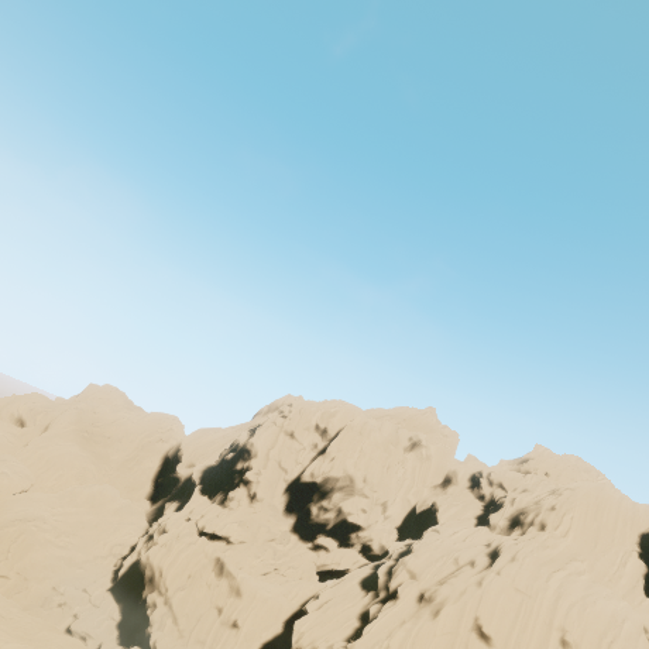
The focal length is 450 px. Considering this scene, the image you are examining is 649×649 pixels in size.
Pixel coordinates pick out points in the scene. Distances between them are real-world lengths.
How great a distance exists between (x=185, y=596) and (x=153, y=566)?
216 inches

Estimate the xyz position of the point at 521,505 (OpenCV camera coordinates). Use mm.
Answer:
(22286, 21104, 52423)

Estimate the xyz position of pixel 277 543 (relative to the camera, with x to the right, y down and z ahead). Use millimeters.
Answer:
(-6374, 29350, 58936)

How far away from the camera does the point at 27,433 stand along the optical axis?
76.4 meters

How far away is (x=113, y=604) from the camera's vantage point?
5364 centimetres

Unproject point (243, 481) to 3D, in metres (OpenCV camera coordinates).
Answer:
(-10.59, 20.71, 57.50)

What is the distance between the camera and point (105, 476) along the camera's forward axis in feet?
245

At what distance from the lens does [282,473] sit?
58.3m

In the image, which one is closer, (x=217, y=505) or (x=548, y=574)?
(x=548, y=574)

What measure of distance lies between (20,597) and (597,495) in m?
67.1

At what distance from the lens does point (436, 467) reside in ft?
224

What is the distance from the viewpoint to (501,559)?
1638 inches

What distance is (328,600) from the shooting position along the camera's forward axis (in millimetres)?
47200

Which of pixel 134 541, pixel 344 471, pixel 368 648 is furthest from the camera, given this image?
pixel 134 541

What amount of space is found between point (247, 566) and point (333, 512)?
1257 centimetres

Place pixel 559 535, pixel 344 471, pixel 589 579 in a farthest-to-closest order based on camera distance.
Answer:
1. pixel 344 471
2. pixel 559 535
3. pixel 589 579

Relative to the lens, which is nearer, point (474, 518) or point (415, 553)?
point (415, 553)

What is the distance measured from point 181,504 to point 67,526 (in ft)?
49.7

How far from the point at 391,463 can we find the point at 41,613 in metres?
46.6

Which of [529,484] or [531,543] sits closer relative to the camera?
[531,543]

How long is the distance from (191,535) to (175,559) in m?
3.12

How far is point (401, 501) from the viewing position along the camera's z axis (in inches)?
2571

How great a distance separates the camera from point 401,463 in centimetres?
6425
